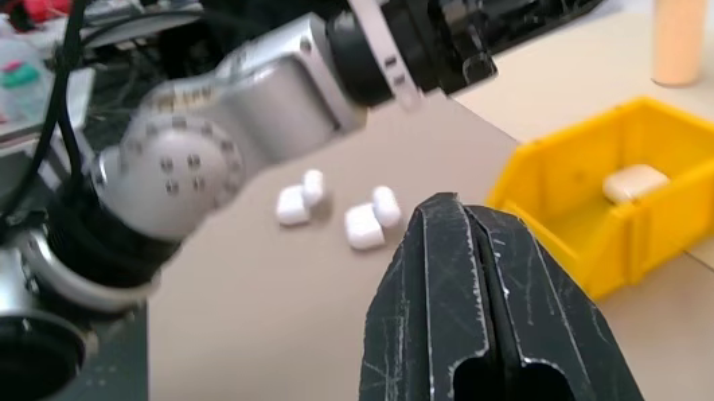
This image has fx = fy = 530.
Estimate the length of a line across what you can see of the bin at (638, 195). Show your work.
True size ≈ 12.4 cm
Edges: (595, 117), (672, 256)
Size in pixels = √((672 − 595)² + (256 − 117)²) = 159 px
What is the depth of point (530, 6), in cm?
23.5
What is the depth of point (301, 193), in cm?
51.0
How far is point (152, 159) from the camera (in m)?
0.24
